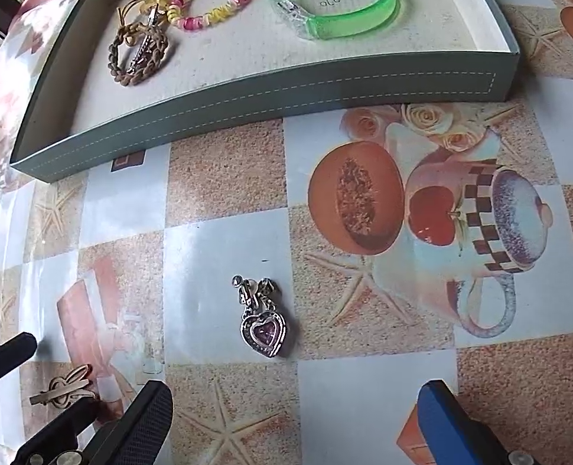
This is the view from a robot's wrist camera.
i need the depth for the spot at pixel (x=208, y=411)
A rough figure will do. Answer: Roughly 6 in.
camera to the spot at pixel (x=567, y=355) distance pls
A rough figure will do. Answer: Around 4 in.
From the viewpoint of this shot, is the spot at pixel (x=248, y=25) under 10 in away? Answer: yes
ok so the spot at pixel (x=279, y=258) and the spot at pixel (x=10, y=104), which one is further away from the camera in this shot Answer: The spot at pixel (x=10, y=104) is further away.
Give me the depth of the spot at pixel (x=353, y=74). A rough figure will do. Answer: It's 6 in away.
